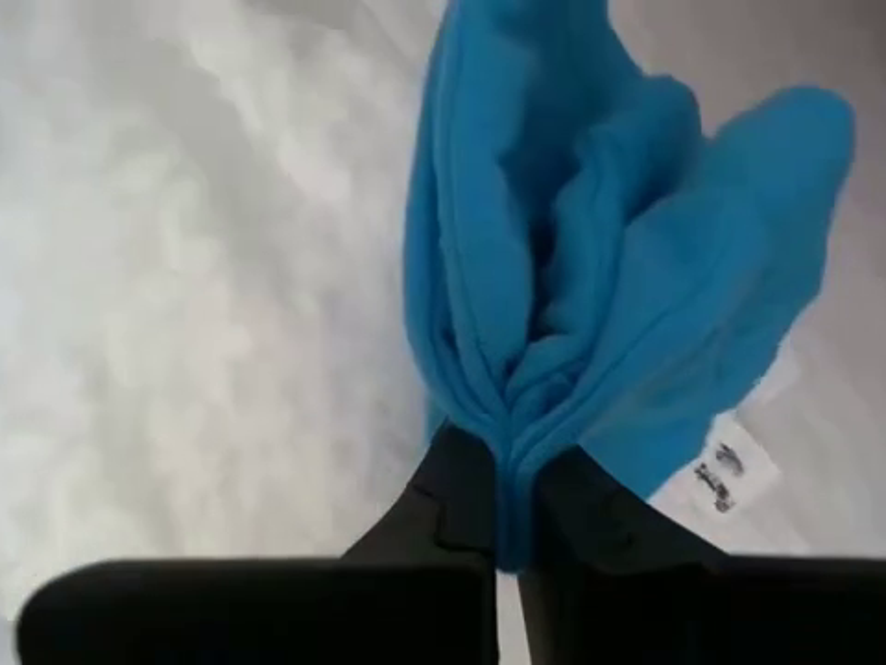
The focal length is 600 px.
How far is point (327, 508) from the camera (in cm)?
24.9
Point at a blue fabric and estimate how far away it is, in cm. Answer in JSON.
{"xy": [626, 292], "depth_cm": 11.0}
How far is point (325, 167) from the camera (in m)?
0.249
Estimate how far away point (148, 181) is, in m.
0.249
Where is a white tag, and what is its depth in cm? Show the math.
Position in the image: (733, 473)
Edge pixels: (691, 500), (756, 443)
Size in the image = √((756 - 691)² + (500 - 443)²) = 86 px
Real size ≈ 3.7 cm
Depth = focal length · real size / size in the image = 600 · 3.7 / 86 = 25.8 cm
